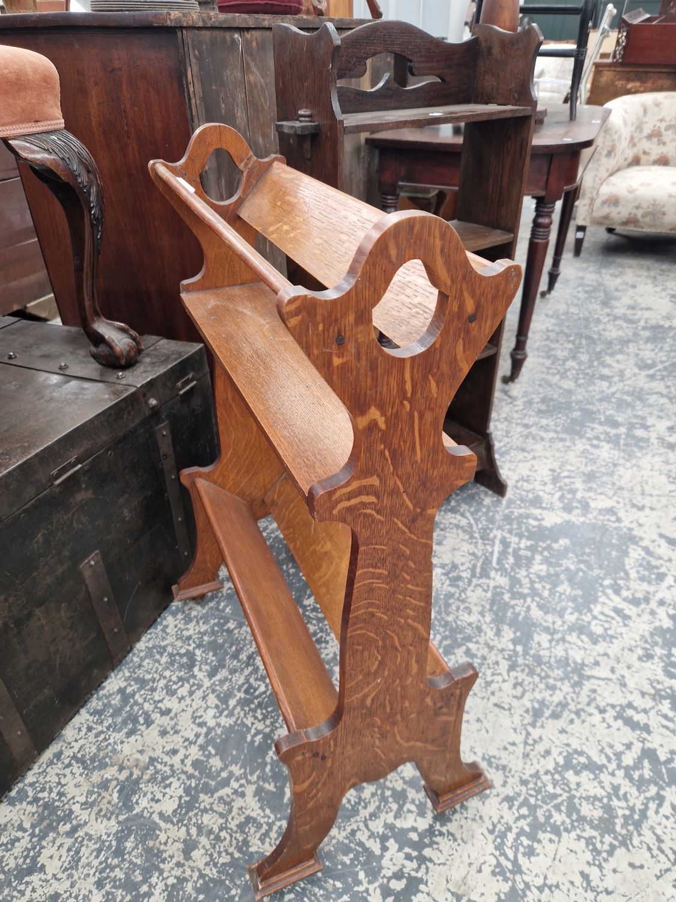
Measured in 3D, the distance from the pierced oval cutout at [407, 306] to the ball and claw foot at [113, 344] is 22.8 inches.
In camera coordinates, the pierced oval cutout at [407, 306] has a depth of 31.3 inches.
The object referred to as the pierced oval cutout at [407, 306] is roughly 3.9 inches long.
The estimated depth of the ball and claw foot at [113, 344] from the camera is 46.5 inches.
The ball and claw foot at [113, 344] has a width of 2.9 inches.
